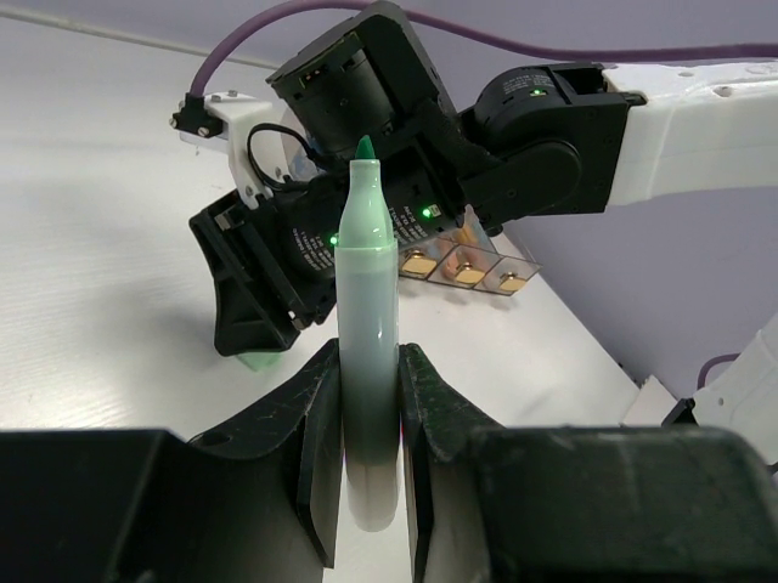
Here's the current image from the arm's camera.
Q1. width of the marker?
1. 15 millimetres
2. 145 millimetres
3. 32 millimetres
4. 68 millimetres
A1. 1. 15 millimetres

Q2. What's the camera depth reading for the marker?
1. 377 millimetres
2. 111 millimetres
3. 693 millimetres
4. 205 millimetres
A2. 2. 111 millimetres

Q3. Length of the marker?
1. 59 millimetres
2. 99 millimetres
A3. 2. 99 millimetres

